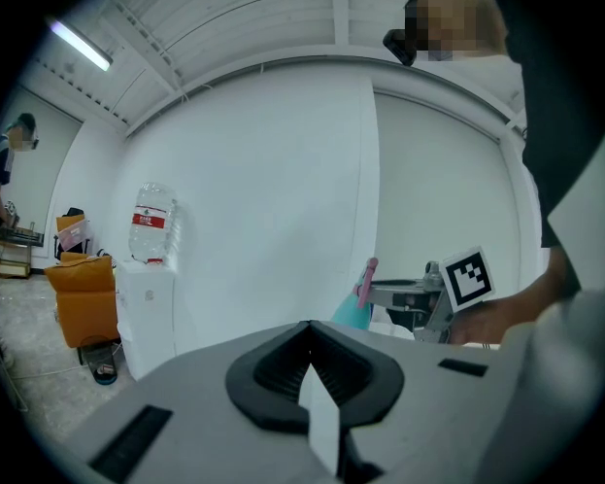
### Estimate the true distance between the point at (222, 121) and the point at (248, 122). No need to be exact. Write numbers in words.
Twenty-seven centimetres.

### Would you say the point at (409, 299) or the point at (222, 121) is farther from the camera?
The point at (222, 121).

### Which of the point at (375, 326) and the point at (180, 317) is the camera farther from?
The point at (180, 317).

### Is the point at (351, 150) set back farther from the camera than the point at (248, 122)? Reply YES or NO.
NO.

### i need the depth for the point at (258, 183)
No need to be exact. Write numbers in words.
Seventy centimetres.

